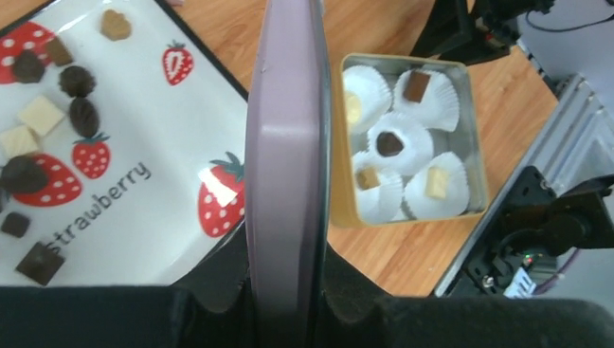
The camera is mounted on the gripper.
camera range to the surface at 585,156:
67 cm.
straight-line distance the surface at 417,69 to the surface at 21,40:
41 cm.
measured depth of the surface at 249,19:
45 cm.
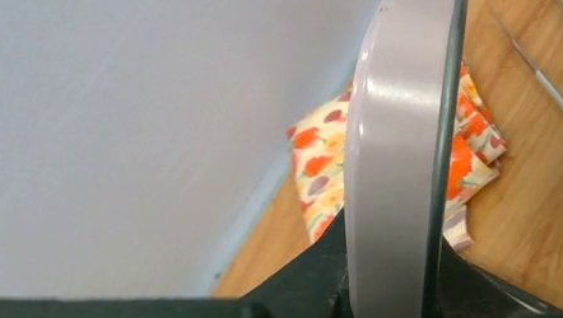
camera range to the surface at 250,94:
65 cm.
straight-line distance the surface at 124,251 to the surface at 250,94:
21 cm.
measured depth of the surface at 139,159:
60 cm.
